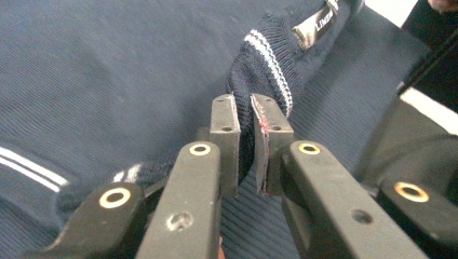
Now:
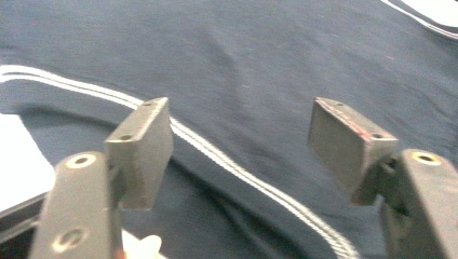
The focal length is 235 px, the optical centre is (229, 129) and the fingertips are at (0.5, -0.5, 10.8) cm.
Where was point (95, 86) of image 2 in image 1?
out of view
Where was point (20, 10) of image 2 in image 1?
out of view
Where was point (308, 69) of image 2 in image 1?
[197, 64]
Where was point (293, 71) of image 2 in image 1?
[180, 70]
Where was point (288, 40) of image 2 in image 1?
[180, 33]
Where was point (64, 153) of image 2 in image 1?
out of view
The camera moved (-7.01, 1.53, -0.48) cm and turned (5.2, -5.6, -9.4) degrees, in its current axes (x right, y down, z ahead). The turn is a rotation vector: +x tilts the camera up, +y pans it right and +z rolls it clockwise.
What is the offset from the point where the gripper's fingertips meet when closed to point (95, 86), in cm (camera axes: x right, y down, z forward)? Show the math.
Same point in image 1: out of view, so can't triangulate
Depth ≈ 15.2 cm
Right of the camera = (x − centre x) × depth ÷ focal length = (95 − 229) × 15.2 ÷ 235 = -8.7 cm
Down from the camera = (y − centre y) × depth ÷ focal length = (86 − 129) × 15.2 ÷ 235 = -2.8 cm
Offset = (right, down, depth) − fingertips = (-8.7, -2.8, 15.2) − (0.5, -0.5, 10.8) = (-9.2, -2.3, 4.4) cm
Is that point where the fingertips would close? no
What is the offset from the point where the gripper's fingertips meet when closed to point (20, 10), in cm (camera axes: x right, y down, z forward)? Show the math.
Same point in image 1: out of view, so can't triangulate
Depth ≈ 18.6 cm
Right of the camera = (x − centre x) × depth ÷ focal length = (20 − 229) × 18.6 ÷ 235 = -16.5 cm
Down from the camera = (y − centre y) × depth ÷ focal length = (10 − 129) × 18.6 ÷ 235 = -9.4 cm
Offset = (right, down, depth) − fingertips = (-16.5, -9.4, 18.6) − (0.5, -0.5, 10.8) = (-17.0, -8.9, 7.8) cm
Is that point where the fingertips would close? no
